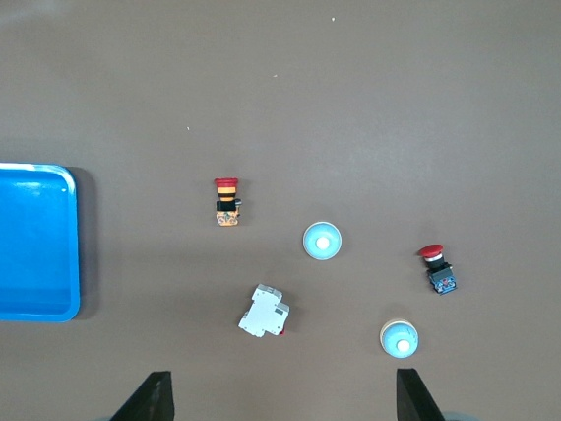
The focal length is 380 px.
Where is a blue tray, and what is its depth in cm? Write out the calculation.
Pixel: (34, 196)
Endpoints: (35, 165), (35, 320)
Size in pixels = 320 − 165 = 155 px
Real size ≈ 26.0 cm
Distance = focal length × real size ÷ size in pixels = 380 × 26.0 ÷ 155 = 63.7 cm
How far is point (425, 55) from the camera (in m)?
0.61
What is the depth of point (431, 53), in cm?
61.1
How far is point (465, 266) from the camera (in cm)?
65.0
